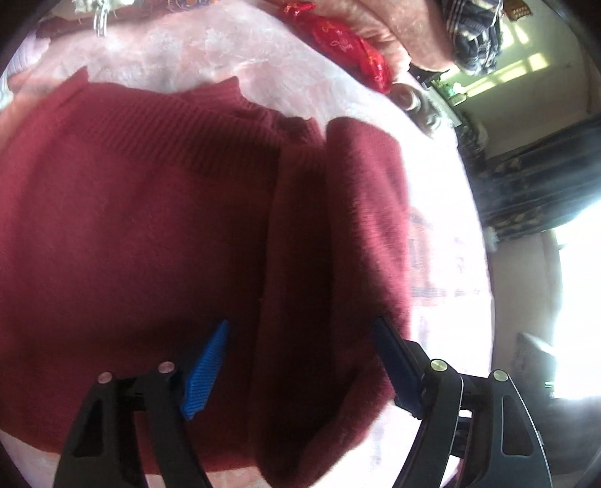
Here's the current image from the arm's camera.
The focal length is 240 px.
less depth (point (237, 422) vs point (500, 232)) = point (237, 422)
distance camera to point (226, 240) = 14.6 cm
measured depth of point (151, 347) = 10.0 cm
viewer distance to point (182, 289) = 12.3 cm
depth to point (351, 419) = 9.6 cm
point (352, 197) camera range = 12.9 cm
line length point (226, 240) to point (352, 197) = 8.2 cm
